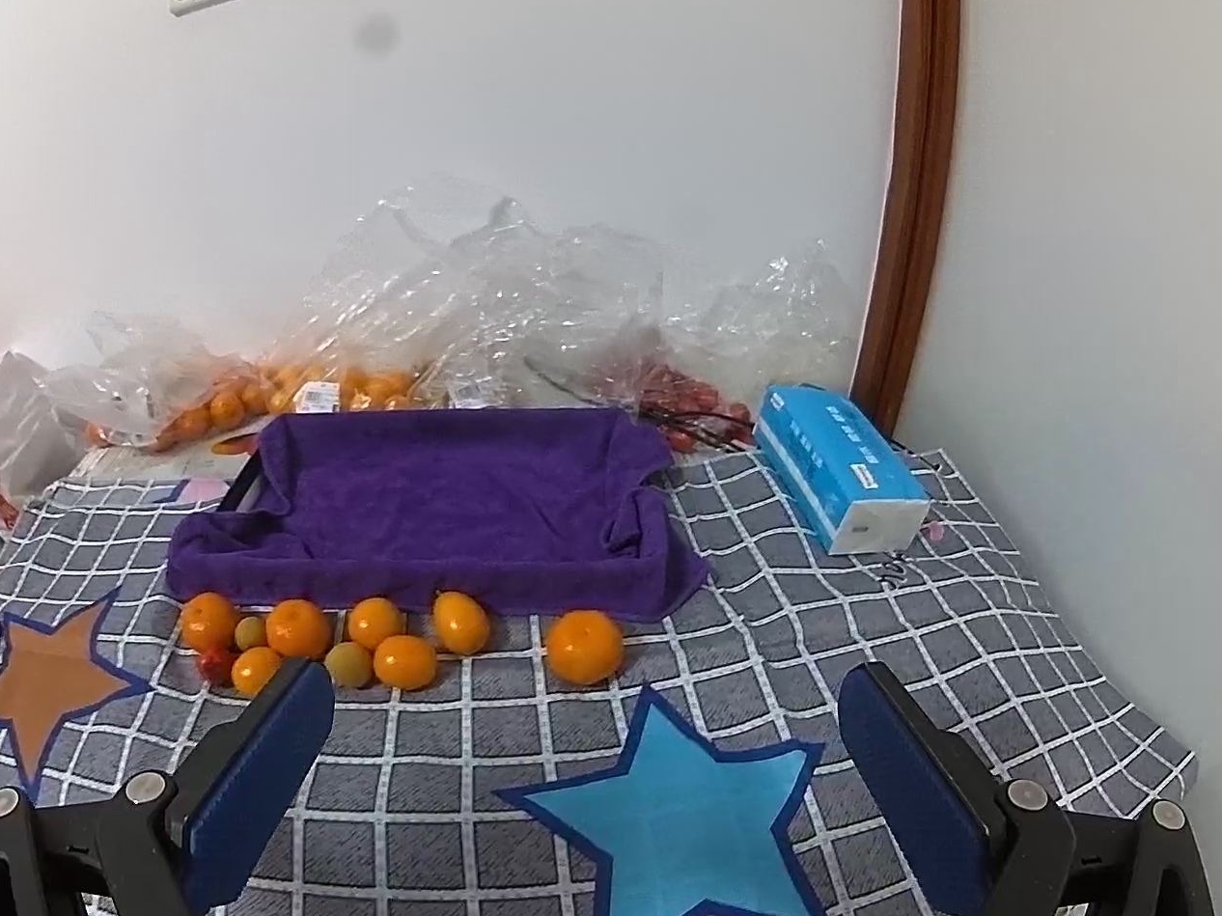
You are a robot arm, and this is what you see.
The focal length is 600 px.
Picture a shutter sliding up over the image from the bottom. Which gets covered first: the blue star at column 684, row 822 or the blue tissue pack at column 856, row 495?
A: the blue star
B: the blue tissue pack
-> A
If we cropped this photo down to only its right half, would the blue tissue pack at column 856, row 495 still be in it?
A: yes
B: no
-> A
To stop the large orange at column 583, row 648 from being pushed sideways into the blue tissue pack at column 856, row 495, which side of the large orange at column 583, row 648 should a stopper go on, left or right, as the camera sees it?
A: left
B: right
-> B
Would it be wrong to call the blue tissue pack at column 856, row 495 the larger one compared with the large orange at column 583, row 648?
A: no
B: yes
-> A
